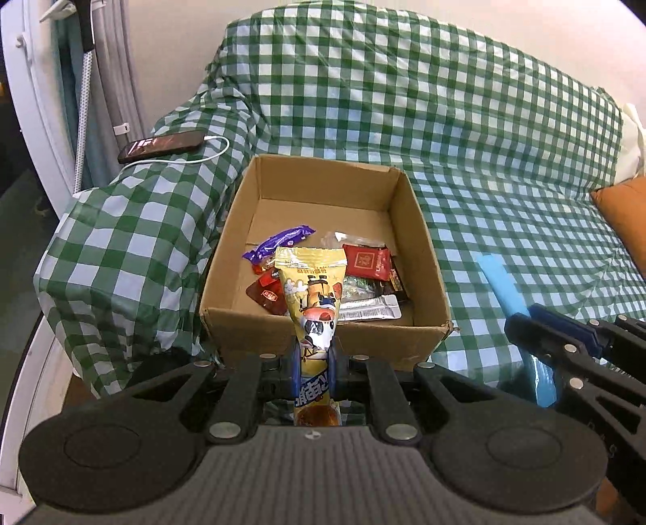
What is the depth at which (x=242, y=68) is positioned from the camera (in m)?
0.61

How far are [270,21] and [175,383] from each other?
812 millimetres

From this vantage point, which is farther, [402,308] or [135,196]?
[402,308]

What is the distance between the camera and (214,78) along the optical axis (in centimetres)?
66.2

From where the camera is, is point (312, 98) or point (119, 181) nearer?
point (119, 181)

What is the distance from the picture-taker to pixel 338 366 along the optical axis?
4.10 inches

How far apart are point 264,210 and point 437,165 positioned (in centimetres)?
50.1

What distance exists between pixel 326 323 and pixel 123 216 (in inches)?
12.77

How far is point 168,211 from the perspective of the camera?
360mm

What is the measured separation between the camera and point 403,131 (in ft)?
2.37

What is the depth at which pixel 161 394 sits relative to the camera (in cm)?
7.4

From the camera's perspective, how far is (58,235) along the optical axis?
0.26 metres

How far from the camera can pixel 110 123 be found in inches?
25.21

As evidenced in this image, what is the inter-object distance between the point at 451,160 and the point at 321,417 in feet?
2.75

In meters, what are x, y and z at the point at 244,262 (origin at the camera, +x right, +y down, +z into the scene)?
(-0.111, -0.010, 0.464)

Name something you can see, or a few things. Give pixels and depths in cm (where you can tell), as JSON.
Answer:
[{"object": "light blue stick packet", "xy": [500, 284]}, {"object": "open cardboard box", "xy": [428, 278], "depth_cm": 37.7}, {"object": "red packet", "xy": [369, 262], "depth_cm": 44.0}, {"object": "orange cushion", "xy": [623, 218]}, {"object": "yellow snack packet", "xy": [313, 295], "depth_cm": 14.2}, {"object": "phone", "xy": [161, 146], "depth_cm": 43.9}]

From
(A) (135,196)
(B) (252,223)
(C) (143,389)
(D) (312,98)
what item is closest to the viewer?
(C) (143,389)

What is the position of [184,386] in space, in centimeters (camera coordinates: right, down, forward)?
(-3.7, 3.4, 7.5)
